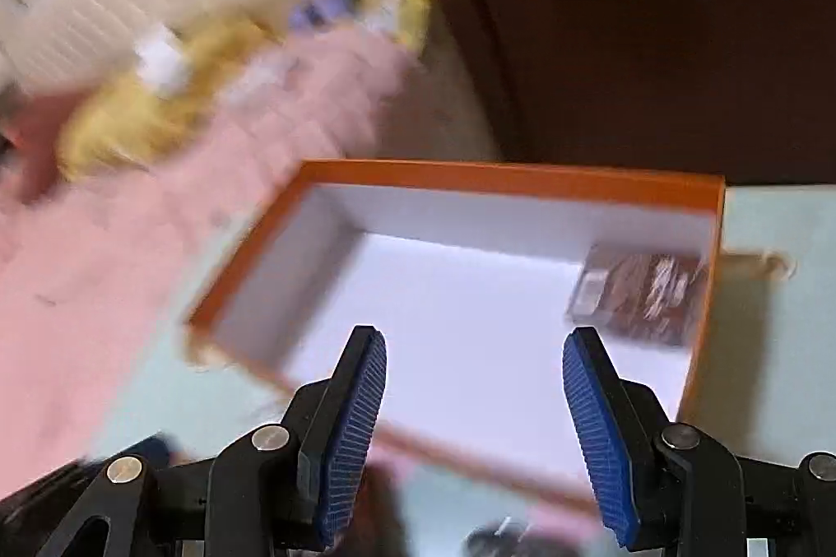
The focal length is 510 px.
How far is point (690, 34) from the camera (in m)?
0.75
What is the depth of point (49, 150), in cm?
102.2
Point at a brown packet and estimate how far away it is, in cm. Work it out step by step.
Position in the image: (645, 292)
Opposite edges: (628, 339), (645, 251)
Apparent size = sqrt((645 - 628)^2 + (339 - 251)^2) = 90 px
Physical size: about 4.0 cm
Distance from the camera = focal length * physical size / apparent size = 510 * 4.0 / 90 = 22.7 cm
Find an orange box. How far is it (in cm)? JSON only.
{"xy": [514, 174], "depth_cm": 23.1}
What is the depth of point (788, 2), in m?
0.64
